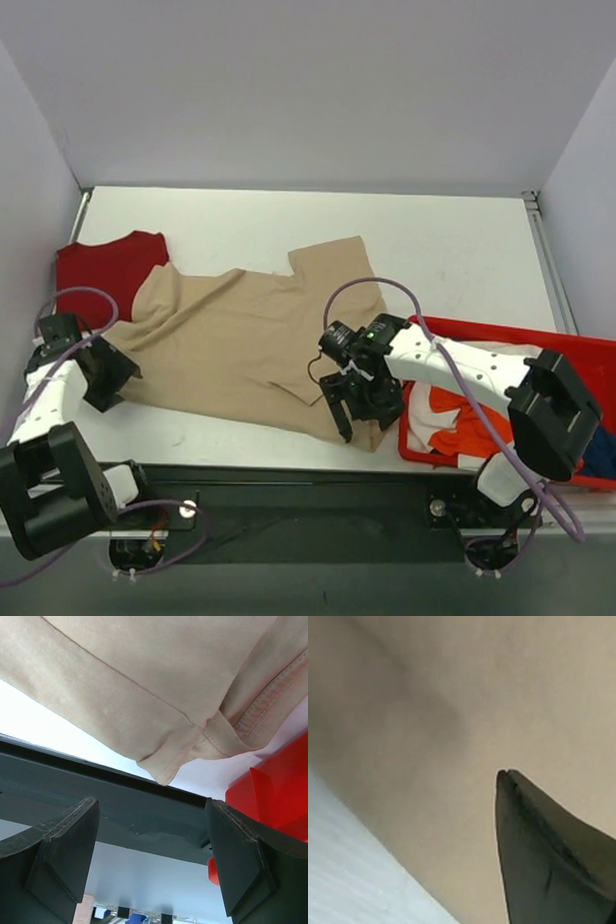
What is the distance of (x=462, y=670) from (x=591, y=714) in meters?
0.052

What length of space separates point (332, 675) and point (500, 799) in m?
0.053

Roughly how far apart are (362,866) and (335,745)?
0.053 meters

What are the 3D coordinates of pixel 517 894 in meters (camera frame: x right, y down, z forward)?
(0.011, 0.025, 0.121)

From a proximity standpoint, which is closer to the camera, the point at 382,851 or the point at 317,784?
the point at 317,784

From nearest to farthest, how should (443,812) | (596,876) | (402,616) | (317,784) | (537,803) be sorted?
(596,876), (537,803), (402,616), (317,784), (443,812)

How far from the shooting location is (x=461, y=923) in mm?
241

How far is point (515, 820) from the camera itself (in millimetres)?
123

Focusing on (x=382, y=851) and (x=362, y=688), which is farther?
(x=382, y=851)

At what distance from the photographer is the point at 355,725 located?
0.530 feet

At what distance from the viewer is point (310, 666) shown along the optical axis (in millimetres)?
145

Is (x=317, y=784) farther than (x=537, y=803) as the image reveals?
Yes

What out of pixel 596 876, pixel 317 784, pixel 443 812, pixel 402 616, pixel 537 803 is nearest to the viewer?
pixel 596 876

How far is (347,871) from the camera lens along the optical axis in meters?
0.199

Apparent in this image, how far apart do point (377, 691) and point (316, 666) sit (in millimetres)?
19

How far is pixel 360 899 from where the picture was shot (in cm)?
21.0

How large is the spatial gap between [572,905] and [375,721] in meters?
0.096

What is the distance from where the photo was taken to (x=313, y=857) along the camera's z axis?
0.619ft

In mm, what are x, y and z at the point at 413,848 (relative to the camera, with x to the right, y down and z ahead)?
(-17, 26, 203)

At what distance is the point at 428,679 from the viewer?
0.161m

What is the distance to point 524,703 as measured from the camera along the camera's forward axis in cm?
17.9

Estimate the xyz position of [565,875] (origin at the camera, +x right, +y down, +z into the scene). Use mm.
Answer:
(14, 14, 84)

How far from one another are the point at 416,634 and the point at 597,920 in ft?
0.326
